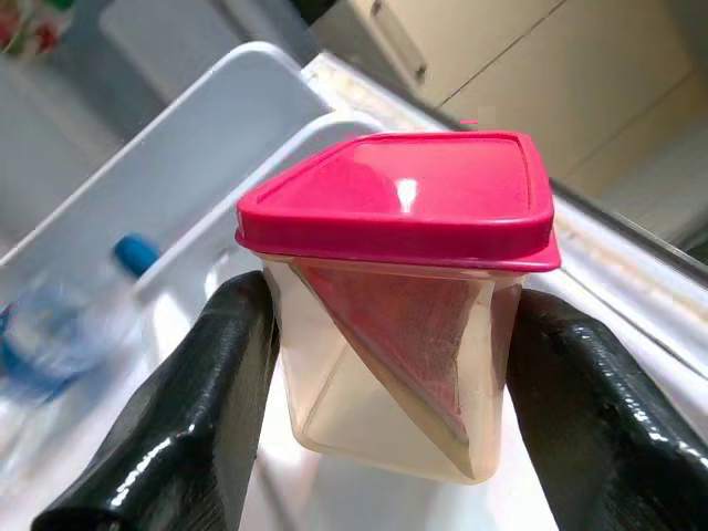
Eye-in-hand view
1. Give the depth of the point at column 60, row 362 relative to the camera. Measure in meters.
0.263
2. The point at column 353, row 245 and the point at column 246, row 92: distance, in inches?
9.5
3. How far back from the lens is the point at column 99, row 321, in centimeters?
30.5
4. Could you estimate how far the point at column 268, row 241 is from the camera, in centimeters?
8.2
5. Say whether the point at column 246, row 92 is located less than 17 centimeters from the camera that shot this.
No
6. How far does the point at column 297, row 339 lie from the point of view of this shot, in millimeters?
99
